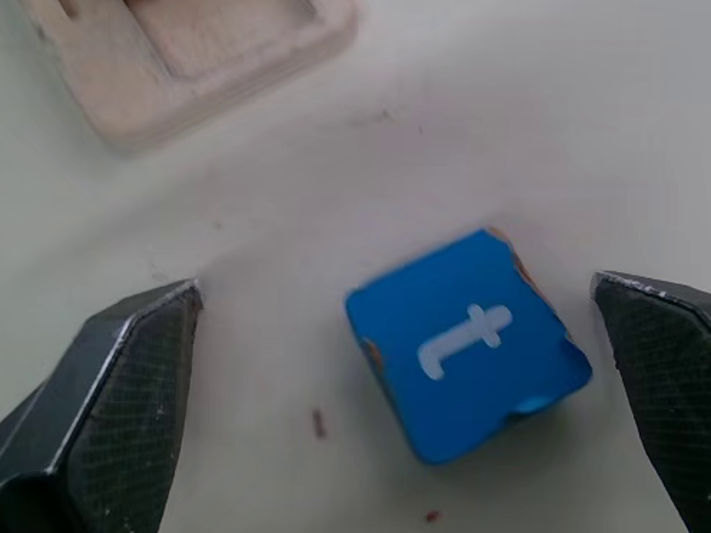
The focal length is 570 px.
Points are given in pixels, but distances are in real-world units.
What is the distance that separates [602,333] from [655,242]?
2.2cm

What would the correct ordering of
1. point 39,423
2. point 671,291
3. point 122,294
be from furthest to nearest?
point 122,294 > point 671,291 > point 39,423

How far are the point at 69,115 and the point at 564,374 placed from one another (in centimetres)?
10.7

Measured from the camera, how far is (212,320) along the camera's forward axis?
0.339 feet

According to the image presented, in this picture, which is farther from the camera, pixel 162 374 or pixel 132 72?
pixel 132 72

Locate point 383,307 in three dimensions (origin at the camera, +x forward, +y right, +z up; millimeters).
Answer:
(95, 5, -7)

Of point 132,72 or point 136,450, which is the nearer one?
point 136,450

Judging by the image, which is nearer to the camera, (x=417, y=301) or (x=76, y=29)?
(x=417, y=301)

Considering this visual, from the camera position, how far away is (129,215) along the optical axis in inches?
4.31

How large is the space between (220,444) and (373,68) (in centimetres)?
8.1

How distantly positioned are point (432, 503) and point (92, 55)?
11.0cm

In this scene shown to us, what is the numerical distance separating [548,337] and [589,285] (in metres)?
0.019

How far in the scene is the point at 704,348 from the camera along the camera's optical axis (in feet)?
0.229

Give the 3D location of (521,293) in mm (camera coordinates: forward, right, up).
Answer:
(96, 28, -4)

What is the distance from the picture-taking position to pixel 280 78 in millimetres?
118

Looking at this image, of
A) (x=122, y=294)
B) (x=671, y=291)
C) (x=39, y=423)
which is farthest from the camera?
(x=122, y=294)

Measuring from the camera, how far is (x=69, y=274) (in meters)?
0.106

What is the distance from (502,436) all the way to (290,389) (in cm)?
3.7

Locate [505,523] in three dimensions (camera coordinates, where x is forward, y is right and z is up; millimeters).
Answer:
(89, 24, -41)

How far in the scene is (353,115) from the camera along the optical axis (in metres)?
0.117

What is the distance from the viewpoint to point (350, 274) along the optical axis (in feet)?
0.350

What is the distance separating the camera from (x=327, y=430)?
97 mm

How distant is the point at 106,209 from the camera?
11.0 cm
